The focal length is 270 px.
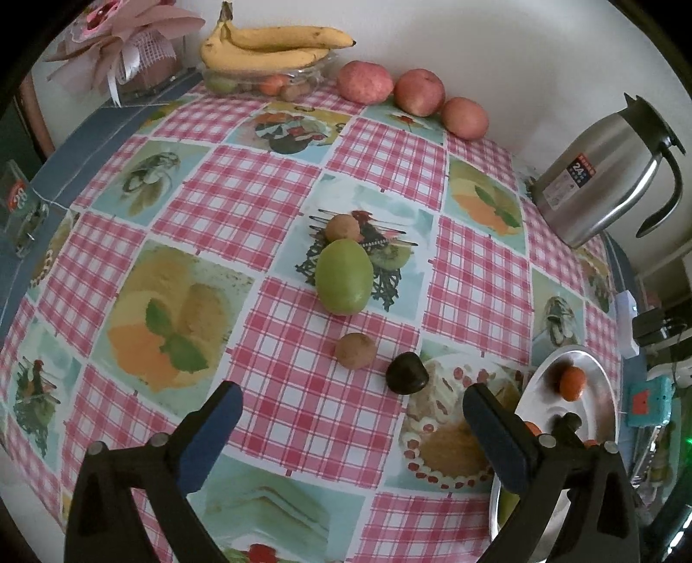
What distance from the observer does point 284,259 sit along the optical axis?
7.72 inches

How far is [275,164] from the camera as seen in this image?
226 millimetres

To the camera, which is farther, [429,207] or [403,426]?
[429,207]

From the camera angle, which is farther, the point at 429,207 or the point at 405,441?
the point at 429,207

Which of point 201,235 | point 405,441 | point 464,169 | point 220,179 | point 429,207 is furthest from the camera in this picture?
point 464,169

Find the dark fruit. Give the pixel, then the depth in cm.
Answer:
[406,374], 16.3 cm

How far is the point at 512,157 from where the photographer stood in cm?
34.0

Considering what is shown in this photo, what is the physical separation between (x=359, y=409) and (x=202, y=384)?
0.11m

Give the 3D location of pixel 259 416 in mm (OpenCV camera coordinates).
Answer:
(-59, 73, 155)

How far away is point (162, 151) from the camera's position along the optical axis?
0.690 feet

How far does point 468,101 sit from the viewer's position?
272 mm

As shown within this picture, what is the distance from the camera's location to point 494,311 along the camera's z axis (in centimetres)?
21.8

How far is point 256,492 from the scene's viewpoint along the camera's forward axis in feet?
0.44

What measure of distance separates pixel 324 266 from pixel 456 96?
38.3 cm

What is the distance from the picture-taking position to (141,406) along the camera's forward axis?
13.5cm

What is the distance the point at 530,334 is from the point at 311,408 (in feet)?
0.70

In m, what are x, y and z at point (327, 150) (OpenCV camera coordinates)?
(-0.024, -0.162, 0.245)

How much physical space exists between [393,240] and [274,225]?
0.10 metres
